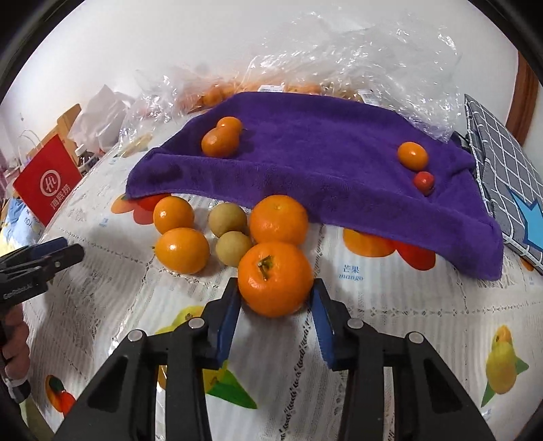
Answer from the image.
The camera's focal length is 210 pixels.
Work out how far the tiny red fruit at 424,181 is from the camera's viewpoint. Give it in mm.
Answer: 156 mm
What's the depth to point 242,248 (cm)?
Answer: 12.8 cm
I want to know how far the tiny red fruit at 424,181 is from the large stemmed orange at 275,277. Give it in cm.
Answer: 16.6 cm
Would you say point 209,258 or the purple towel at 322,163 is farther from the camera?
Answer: the purple towel at 322,163
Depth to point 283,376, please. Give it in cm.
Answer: 9.5 cm
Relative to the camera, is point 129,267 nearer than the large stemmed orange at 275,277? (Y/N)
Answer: N
